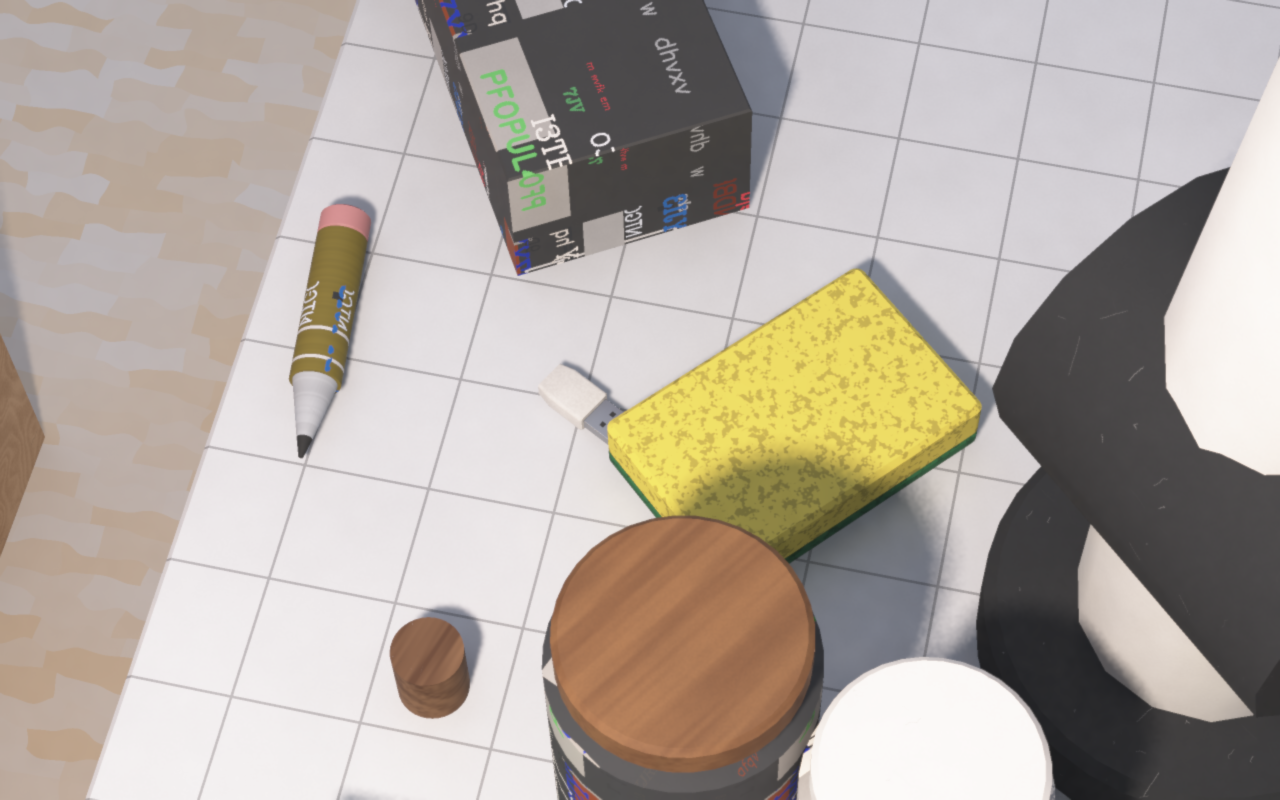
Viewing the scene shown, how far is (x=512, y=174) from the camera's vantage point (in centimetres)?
95.0

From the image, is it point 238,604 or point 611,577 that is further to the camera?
point 238,604

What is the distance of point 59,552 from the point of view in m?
1.680

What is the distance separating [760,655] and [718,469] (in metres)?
0.174

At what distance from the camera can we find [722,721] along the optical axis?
0.759m

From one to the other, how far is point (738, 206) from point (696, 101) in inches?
2.42

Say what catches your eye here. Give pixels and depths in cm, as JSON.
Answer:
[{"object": "marker", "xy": [327, 316], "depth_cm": 97.6}, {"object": "sponge", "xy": [799, 421], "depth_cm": 94.5}]

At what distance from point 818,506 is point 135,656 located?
9.36 inches

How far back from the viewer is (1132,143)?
1028 millimetres

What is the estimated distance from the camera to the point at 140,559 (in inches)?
66.01

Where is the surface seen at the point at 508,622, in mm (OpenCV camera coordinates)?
(-45, 76, 937)

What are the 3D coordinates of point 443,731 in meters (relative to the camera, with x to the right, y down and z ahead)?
(-0.066, 0.111, 0.918)

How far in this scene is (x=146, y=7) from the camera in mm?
1882

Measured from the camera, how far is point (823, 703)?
0.920m

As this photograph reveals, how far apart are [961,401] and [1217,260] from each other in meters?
0.237

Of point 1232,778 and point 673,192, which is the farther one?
point 673,192

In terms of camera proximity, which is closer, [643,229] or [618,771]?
[618,771]

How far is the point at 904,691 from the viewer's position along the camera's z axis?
77.3cm
